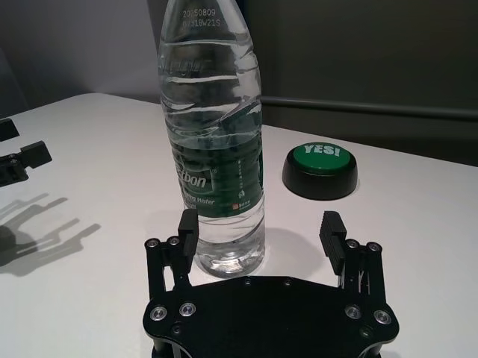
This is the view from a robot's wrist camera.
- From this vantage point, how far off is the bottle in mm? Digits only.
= 156
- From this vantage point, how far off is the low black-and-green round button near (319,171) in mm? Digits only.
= 315
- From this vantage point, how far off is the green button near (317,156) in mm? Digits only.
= 331
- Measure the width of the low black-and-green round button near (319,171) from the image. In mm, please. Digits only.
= 81
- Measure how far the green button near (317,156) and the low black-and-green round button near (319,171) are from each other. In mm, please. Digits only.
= 24
